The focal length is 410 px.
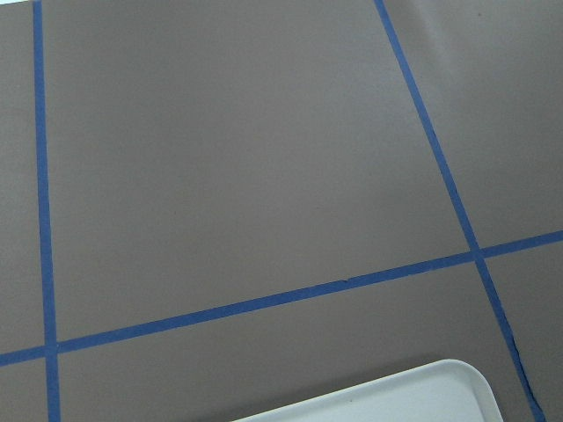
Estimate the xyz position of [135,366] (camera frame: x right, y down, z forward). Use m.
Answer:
(-0.125, 0.131, 0.351)

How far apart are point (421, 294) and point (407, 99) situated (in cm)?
21.5

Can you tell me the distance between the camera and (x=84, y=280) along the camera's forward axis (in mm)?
372

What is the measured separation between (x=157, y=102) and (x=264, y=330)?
261 millimetres

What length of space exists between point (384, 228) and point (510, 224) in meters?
0.129

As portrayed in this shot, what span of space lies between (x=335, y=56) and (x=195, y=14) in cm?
17.1

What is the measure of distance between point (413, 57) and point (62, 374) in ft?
1.575

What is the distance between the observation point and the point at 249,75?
454mm

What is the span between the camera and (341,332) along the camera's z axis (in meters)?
0.369

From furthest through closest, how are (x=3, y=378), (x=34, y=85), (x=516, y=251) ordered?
(x=34, y=85)
(x=516, y=251)
(x=3, y=378)

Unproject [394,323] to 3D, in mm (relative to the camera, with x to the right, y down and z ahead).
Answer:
(103, 101, 374)

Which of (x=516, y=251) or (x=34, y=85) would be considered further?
(x=34, y=85)

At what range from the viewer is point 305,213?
0.404 metres

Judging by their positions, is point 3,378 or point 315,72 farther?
point 315,72

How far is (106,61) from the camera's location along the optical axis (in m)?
0.450

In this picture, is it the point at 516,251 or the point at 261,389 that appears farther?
the point at 516,251

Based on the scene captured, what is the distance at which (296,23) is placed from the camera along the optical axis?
0.481m

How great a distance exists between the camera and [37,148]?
0.412m

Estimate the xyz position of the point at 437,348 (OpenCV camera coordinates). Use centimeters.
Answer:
(14.0, 12.2, 36.8)

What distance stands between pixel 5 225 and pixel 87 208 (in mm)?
76

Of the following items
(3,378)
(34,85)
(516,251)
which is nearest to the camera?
(3,378)

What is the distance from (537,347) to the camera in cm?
37.3

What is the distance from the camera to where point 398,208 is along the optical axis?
411mm
